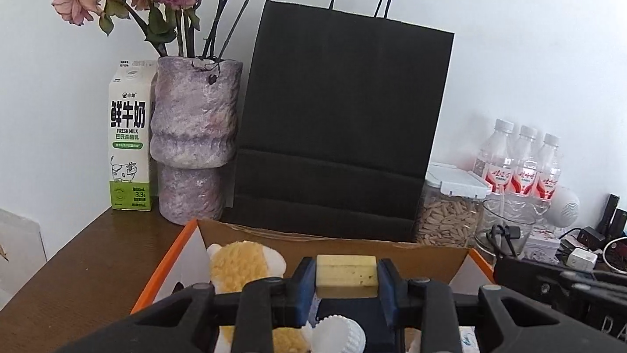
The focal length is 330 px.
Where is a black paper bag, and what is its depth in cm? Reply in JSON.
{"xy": [344, 96], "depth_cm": 40.7}
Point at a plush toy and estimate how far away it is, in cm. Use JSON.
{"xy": [237, 264], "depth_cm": 21.6}
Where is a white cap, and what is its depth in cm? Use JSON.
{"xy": [337, 335], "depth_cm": 21.3}
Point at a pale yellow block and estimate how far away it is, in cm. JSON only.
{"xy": [341, 276], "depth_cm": 12.7}
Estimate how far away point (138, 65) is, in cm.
39.7
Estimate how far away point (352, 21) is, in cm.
38.4
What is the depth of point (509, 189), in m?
0.532
